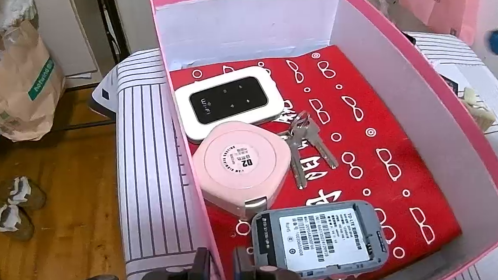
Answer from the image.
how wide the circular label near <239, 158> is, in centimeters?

about 2.9 centimeters

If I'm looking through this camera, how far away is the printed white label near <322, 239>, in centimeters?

about 22.2 centimeters

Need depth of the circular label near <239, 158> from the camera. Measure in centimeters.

about 25.1 centimeters

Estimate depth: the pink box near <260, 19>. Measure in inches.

about 11.9 inches

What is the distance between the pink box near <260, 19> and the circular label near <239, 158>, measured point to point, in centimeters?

about 16.1 centimeters

